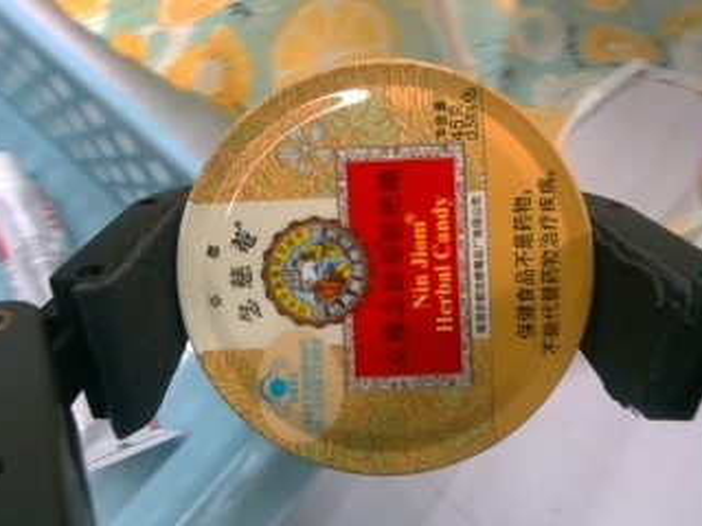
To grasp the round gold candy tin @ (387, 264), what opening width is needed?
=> About 6 cm across.
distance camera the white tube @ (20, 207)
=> About 18 cm.
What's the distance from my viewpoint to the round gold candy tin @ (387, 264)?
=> About 7 cm from the camera.
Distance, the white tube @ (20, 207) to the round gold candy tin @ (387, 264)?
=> Looks like 17 cm.
